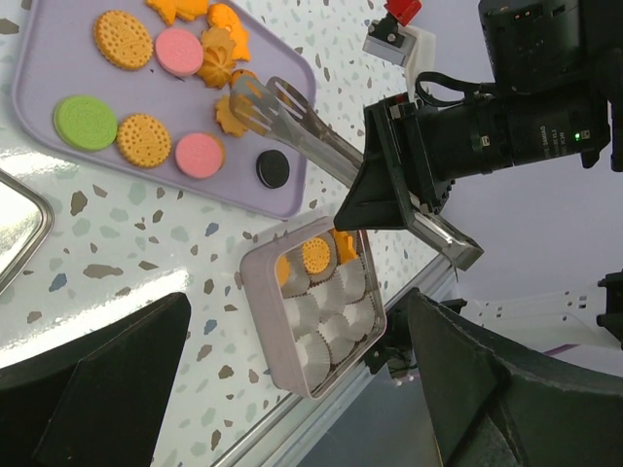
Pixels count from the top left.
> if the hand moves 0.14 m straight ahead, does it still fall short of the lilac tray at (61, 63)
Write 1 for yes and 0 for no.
1
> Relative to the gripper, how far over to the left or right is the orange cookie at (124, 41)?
Left: 0.159 m
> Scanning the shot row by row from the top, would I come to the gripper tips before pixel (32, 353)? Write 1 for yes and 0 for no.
1
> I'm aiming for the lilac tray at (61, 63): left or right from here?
Left
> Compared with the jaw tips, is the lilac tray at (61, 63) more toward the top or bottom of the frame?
Top
